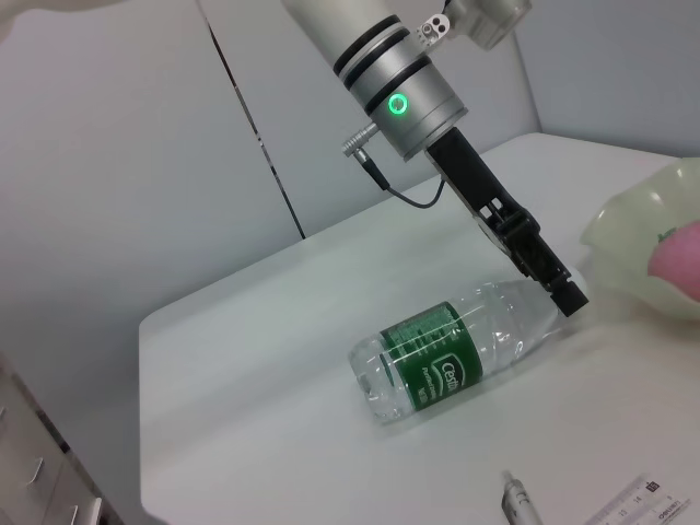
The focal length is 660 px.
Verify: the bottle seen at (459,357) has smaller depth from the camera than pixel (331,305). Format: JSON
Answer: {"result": true}
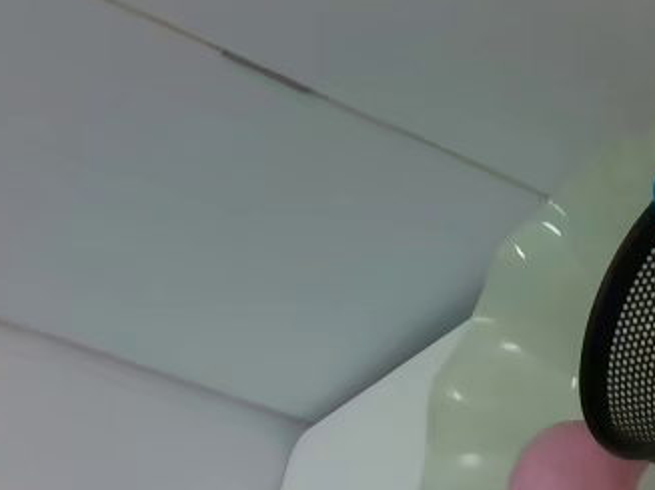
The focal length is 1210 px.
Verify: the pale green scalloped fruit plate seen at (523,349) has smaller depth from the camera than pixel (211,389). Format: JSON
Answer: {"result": true}
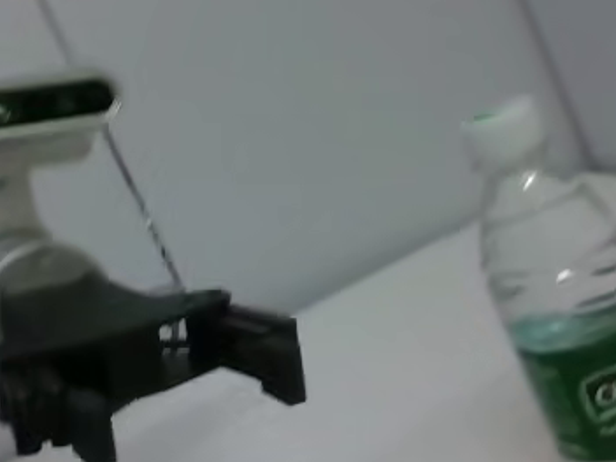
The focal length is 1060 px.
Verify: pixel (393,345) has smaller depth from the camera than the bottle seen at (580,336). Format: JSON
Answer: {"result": false}
